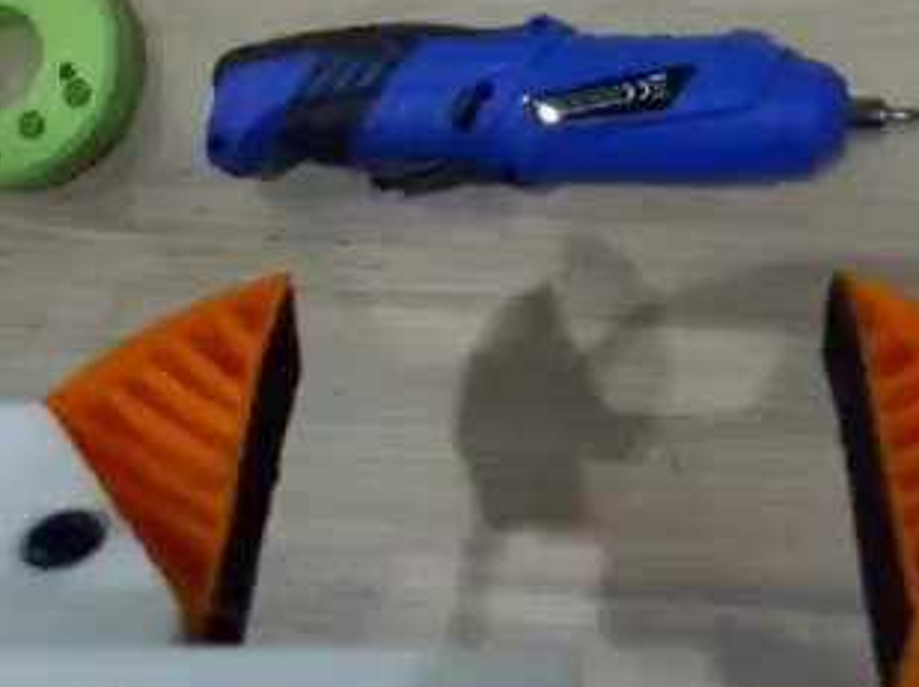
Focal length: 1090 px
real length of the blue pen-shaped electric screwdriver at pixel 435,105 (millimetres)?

I make the blue pen-shaped electric screwdriver at pixel 435,105 about 198 millimetres.

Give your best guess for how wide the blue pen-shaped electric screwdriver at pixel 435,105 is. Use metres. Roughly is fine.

Probably around 0.05 metres.

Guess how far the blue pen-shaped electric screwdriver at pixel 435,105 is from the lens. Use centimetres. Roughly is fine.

About 34 centimetres.

